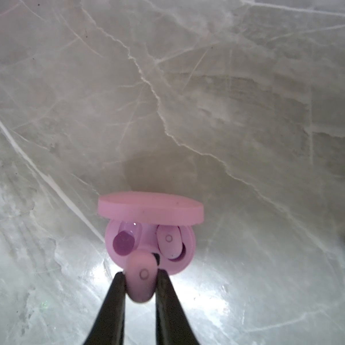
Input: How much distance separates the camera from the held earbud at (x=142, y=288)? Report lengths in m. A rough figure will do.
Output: approx. 0.08 meters
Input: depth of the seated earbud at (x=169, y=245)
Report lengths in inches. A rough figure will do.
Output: approx. 5 inches
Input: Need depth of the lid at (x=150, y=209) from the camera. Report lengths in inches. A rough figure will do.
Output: approx. 4 inches
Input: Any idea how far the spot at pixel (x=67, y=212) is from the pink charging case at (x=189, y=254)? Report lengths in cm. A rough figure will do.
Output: approx. 9 centimeters
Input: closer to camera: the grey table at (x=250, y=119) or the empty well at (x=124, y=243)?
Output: the empty well
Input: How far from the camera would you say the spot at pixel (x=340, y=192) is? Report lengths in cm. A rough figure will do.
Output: approx. 15 centimeters
